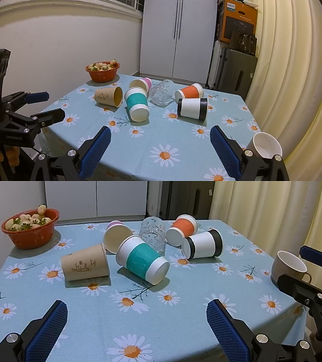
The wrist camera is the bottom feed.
**Question:** Distance of the black-and-white cup at column 202, row 244 from the lens?
**Answer:** 15.9 in, roughly.

**Question:** how wide would u say the brown cup at column 85, row 265 is
**Answer:** Maybe 2.3 in.

